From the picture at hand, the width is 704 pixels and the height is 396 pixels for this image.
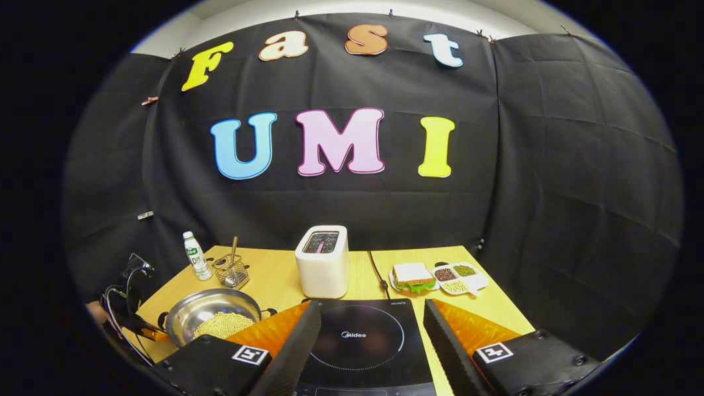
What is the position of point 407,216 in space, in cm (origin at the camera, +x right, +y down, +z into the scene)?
(26.3, 10.1, 99.5)

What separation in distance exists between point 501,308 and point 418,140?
32.98 inches

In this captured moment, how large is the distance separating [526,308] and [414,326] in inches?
34.08

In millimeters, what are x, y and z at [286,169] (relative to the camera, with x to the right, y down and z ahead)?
(-301, -149, 938)

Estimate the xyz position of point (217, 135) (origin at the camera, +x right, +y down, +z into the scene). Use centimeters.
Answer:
(-66.2, -35.1, 84.9)

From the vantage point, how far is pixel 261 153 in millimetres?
908

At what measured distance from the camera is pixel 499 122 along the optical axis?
35.13 inches

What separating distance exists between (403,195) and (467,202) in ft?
1.17

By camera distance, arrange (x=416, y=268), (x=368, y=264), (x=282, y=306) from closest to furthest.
1. (x=282, y=306)
2. (x=416, y=268)
3. (x=368, y=264)

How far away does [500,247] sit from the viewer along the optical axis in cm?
91.5

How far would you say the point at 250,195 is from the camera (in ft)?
3.10

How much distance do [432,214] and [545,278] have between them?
0.71 meters

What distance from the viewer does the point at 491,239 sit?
98.1 centimetres

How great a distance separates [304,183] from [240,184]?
1.052ft

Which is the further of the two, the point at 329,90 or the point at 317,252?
the point at 329,90

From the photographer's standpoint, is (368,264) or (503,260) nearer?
(368,264)

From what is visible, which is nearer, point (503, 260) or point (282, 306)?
point (282, 306)

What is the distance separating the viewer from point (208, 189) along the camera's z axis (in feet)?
2.95

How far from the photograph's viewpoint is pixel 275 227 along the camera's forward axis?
3.261 feet

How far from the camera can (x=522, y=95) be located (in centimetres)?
71.0

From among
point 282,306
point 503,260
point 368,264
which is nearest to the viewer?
point 282,306

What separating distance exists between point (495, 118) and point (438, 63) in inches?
17.88

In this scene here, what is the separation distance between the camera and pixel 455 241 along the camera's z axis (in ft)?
3.37
